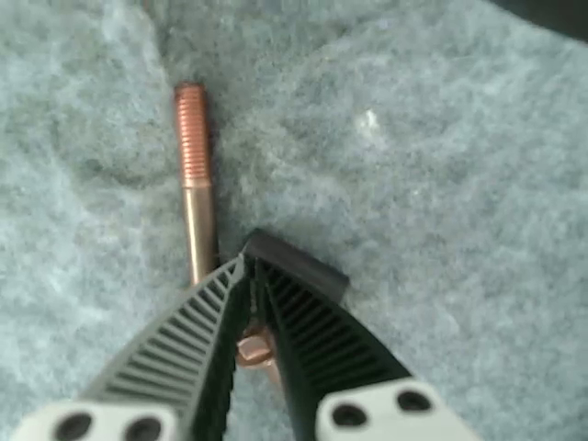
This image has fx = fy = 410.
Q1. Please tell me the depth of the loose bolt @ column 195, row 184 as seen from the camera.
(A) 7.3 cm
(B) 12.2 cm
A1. B

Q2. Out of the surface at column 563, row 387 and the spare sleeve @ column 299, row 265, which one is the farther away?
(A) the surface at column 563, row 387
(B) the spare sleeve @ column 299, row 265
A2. A

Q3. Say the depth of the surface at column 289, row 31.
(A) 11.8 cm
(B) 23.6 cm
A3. A

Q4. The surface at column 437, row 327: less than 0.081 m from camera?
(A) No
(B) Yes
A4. A

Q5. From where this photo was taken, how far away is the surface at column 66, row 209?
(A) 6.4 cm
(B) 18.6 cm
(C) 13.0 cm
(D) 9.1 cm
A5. C

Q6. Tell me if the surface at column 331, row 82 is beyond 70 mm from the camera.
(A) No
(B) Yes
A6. B

